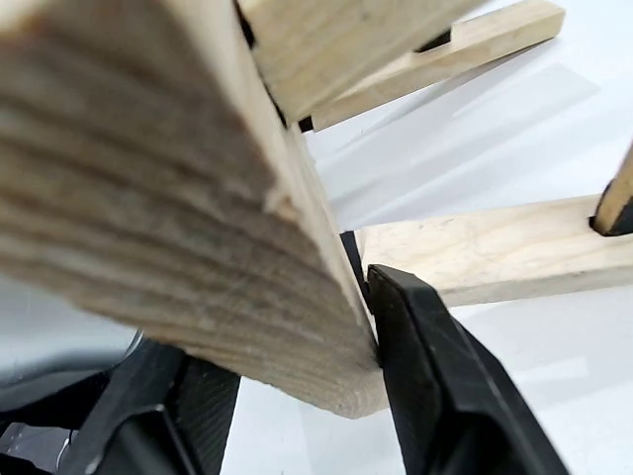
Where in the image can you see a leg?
(494, 252)

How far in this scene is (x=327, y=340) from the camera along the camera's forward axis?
0.06 metres

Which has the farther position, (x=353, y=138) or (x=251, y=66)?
(x=353, y=138)

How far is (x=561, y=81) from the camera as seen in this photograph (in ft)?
0.67

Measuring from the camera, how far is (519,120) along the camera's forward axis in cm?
20.3

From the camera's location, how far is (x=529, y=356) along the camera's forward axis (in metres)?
0.13

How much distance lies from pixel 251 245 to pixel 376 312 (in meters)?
0.05

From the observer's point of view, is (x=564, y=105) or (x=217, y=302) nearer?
(x=217, y=302)

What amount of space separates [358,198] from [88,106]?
0.20 metres

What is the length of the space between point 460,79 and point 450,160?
0.09 metres

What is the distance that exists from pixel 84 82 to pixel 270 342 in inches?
1.90

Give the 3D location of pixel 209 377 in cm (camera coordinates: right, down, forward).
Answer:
(-2.2, 2.6, 6.4)

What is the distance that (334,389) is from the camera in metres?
0.08

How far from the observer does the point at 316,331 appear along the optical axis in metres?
0.06

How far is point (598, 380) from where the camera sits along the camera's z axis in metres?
0.12

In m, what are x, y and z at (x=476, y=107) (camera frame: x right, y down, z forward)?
(0.119, -0.109, 0.222)

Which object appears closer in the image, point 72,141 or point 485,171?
point 72,141

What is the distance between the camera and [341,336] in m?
0.06
